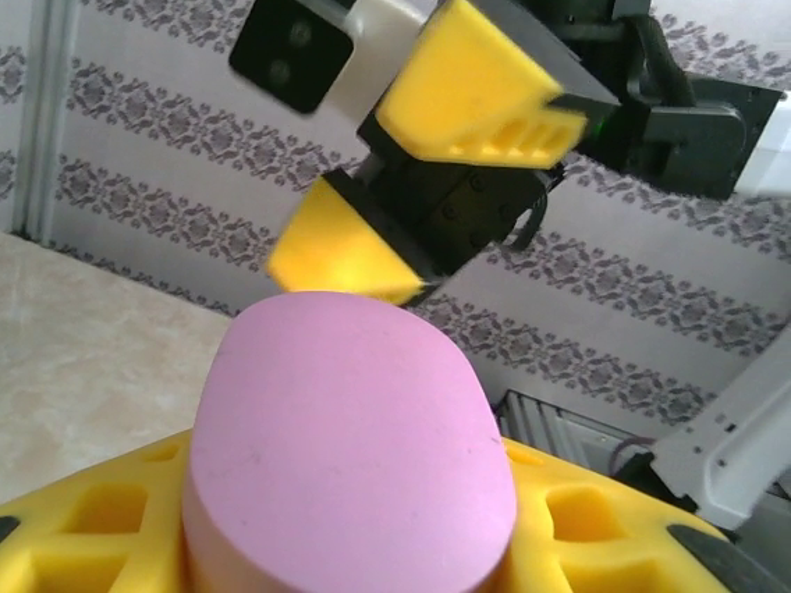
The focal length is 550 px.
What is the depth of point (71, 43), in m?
0.689
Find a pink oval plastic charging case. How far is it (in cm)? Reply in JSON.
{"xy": [350, 468], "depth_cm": 6.0}
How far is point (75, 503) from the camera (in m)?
0.067
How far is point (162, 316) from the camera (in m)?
0.672
